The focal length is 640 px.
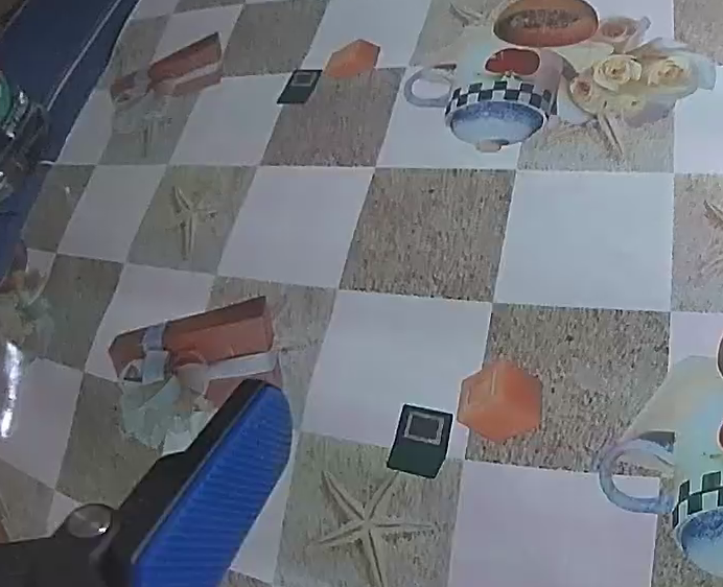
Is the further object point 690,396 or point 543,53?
point 543,53

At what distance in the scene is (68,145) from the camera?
0.40 m

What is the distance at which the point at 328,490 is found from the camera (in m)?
0.23

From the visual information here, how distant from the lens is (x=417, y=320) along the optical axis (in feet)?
0.81

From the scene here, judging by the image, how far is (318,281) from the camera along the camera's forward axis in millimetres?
274

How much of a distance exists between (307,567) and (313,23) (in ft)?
0.94

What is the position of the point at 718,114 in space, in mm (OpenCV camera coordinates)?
(149, -75, 232)

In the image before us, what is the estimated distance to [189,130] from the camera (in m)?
0.35

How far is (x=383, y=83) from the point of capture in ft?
1.02

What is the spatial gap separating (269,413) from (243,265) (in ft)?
0.62

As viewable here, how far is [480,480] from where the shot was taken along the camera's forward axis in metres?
0.21

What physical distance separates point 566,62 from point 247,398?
9.27 inches

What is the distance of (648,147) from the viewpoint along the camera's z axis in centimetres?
24.0

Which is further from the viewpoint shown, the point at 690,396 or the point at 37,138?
the point at 37,138

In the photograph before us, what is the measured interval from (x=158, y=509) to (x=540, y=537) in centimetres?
14.9

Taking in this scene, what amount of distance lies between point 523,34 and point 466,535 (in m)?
0.23

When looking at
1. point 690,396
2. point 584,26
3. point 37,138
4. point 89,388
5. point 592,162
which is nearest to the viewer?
point 690,396

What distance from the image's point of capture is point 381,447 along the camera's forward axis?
0.759 ft

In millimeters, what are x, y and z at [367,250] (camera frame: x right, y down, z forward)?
(2, -18, 271)

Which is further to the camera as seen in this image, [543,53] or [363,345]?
[543,53]

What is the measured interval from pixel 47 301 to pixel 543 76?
29.5 cm

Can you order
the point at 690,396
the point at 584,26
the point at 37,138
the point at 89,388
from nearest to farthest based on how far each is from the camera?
the point at 690,396 < the point at 584,26 < the point at 89,388 < the point at 37,138

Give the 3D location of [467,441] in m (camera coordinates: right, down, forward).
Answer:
(0.035, 0.052, 0.219)
